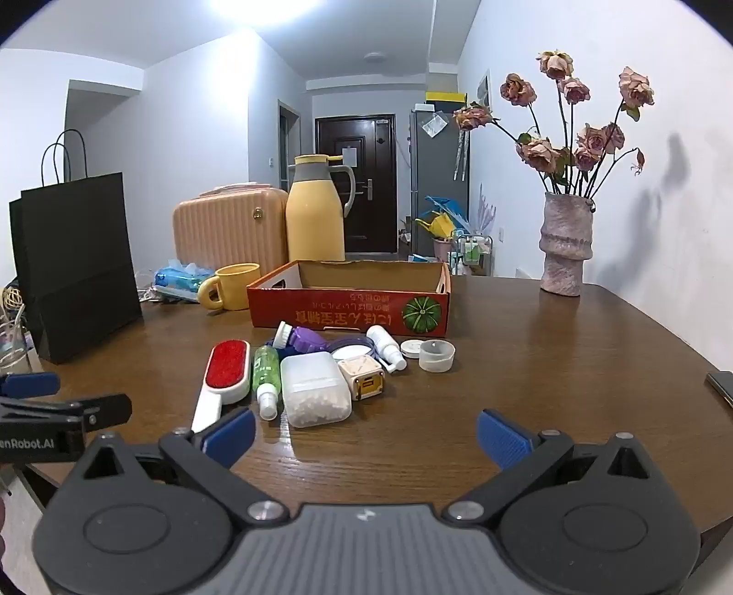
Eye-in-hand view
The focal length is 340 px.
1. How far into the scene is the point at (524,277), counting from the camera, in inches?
61.9
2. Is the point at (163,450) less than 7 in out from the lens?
Yes.
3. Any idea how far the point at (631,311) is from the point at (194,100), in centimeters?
360.3
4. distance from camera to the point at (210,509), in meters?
0.052
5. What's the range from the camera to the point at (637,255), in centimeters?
63.4
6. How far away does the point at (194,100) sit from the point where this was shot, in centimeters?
240.0
